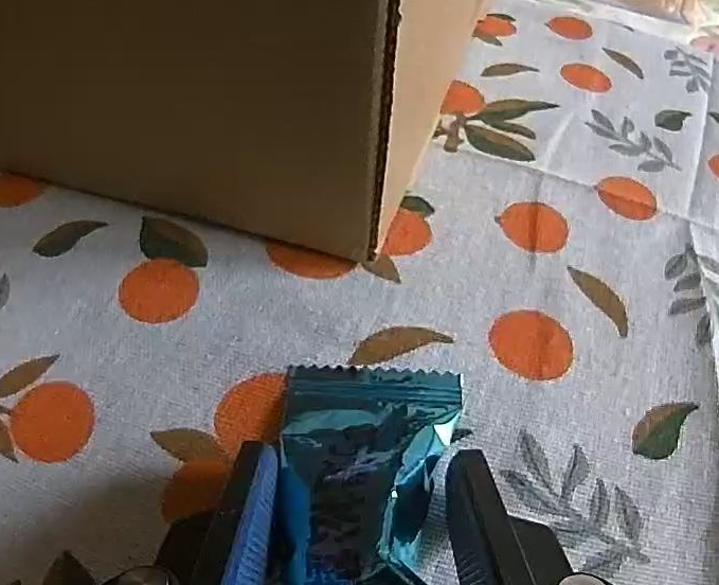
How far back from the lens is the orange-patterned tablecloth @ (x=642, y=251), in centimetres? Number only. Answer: 17.5
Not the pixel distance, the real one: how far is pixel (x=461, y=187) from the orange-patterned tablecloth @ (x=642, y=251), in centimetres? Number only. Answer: 5.6
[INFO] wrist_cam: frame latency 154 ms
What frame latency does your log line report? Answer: The log line reports a frame latency of 154 ms.
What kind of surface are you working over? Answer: I'm working over a pale cloth printed with orange fruit and leaves.
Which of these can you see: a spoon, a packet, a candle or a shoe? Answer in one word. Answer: Packet
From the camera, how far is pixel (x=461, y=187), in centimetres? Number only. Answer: 18.8
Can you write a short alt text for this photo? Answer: A shiny teal packet sits between gripper fingers near a brown cardboard box on a fruit-print cloth.
